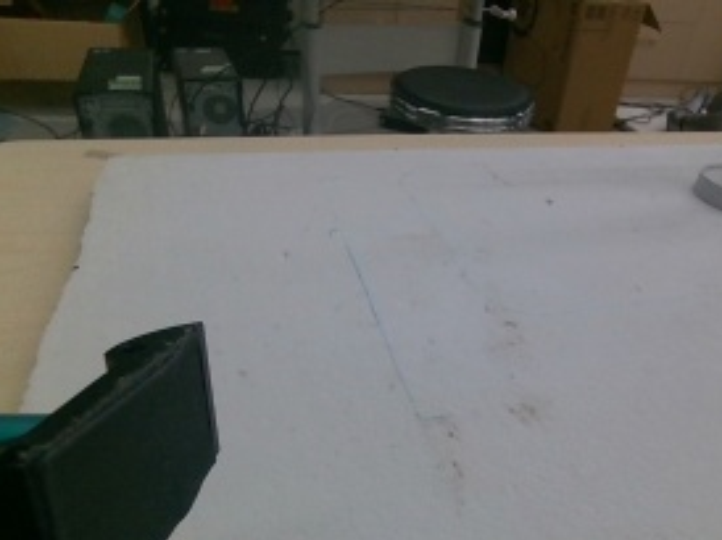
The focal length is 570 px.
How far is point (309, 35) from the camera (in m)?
1.621
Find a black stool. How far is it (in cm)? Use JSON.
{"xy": [446, 98], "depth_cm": 115.6}
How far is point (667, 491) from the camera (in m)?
0.199
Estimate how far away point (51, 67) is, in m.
1.935
